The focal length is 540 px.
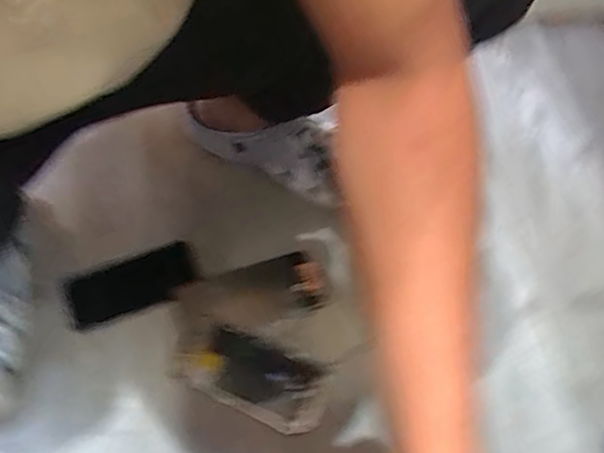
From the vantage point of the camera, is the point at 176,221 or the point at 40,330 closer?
the point at 40,330

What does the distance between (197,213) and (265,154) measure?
0.11 metres

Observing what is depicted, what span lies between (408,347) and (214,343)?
1.119 feet

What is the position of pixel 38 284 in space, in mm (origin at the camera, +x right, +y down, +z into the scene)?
(-291, 65, 602)

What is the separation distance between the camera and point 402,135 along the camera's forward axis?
289mm

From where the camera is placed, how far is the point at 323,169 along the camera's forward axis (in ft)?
2.18

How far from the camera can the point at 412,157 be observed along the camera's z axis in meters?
0.29

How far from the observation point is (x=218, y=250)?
64.2 cm

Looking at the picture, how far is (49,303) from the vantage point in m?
0.59

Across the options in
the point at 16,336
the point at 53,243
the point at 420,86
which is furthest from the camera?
the point at 53,243

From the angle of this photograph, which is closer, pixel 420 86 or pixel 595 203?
pixel 420 86

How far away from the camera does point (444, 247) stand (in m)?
0.29

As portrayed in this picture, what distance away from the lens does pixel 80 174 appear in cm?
68.8

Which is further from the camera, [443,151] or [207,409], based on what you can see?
[207,409]

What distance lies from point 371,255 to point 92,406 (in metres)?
0.39

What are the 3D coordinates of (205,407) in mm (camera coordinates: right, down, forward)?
(-99, 186, 560)

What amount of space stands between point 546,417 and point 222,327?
1.160 feet

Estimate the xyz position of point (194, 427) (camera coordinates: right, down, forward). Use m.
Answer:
(-0.109, 0.204, 0.550)

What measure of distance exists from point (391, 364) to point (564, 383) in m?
0.37

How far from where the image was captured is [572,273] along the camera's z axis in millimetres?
626

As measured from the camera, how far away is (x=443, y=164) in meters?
0.28

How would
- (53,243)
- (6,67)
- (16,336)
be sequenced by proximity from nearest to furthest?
(6,67)
(16,336)
(53,243)

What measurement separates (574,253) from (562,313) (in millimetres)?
82
